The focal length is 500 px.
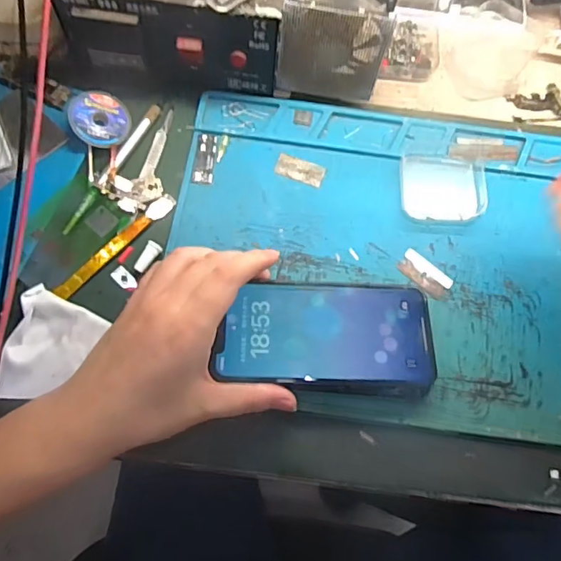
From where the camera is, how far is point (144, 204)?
1.243 ft

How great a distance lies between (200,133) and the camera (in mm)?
402

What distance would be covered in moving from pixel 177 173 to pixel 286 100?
0.11 metres

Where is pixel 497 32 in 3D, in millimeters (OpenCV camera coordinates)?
(196, -223, 452)

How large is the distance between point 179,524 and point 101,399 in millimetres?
336

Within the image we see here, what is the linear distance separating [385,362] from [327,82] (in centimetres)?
23.0

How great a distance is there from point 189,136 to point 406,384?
0.25 m

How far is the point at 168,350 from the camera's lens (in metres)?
0.28

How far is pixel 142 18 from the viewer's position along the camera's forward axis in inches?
13.94

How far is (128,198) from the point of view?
0.38 m

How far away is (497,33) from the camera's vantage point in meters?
0.45

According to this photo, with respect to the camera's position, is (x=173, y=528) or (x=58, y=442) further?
(x=173, y=528)

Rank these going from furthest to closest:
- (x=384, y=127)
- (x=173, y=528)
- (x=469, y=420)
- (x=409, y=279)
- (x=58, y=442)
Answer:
(x=173, y=528) → (x=384, y=127) → (x=409, y=279) → (x=469, y=420) → (x=58, y=442)

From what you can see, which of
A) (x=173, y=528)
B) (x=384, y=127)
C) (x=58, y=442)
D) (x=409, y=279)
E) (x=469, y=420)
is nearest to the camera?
(x=58, y=442)

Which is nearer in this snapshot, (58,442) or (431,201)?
(58,442)

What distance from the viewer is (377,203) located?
1.272ft

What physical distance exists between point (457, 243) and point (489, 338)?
75 mm

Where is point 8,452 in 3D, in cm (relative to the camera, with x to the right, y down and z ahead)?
(-14.3, 9.0, 26.3)

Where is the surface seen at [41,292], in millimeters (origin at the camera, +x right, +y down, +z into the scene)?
(-164, 8, 343)

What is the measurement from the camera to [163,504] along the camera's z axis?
0.55 meters

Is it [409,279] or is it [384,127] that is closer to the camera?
[409,279]

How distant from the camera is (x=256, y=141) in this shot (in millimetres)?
403

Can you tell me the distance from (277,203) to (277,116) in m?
0.08
